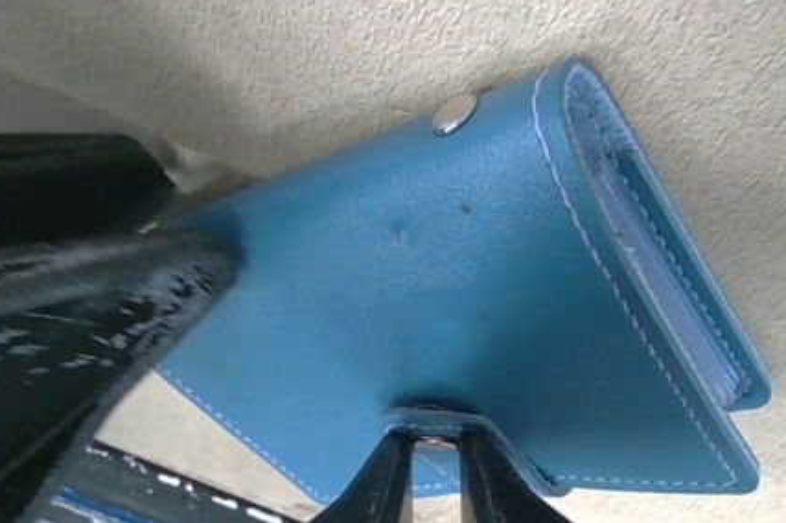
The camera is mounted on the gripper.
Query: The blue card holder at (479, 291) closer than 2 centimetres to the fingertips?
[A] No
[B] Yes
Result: A
